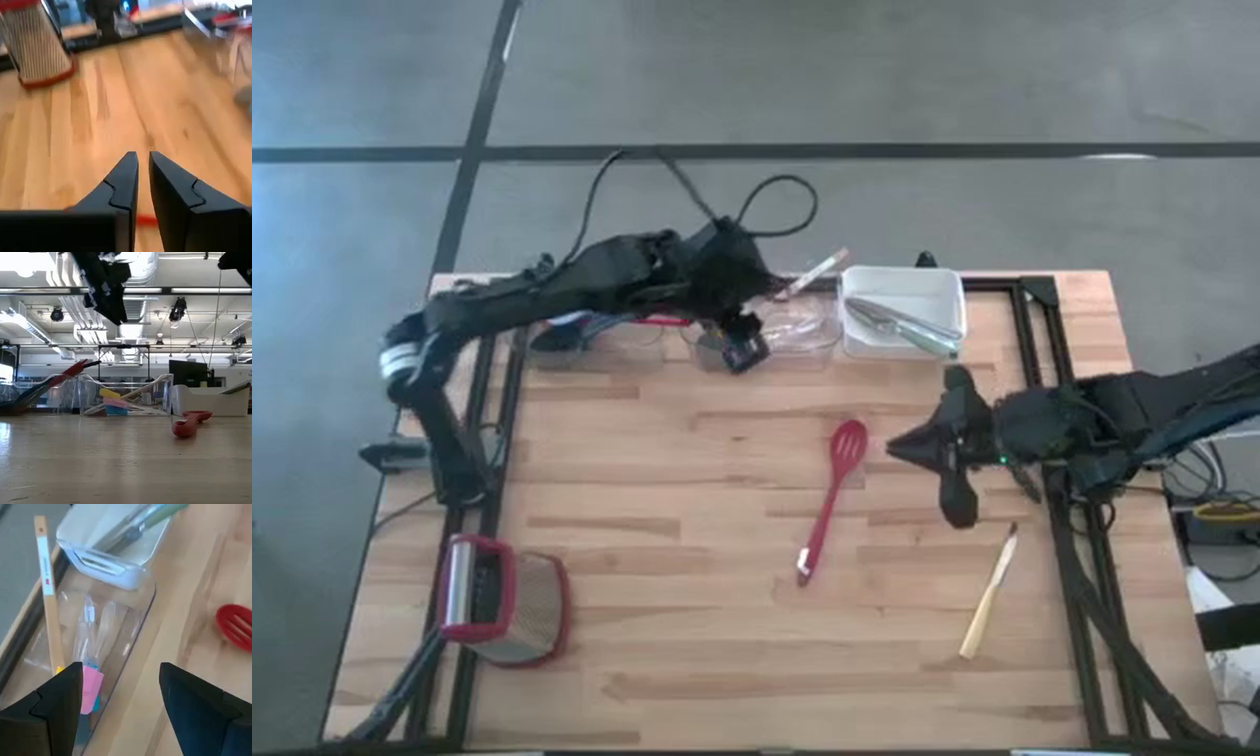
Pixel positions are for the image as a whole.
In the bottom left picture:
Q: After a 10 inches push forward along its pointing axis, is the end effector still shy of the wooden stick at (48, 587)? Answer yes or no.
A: No.
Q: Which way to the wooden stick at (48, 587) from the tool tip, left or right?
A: left
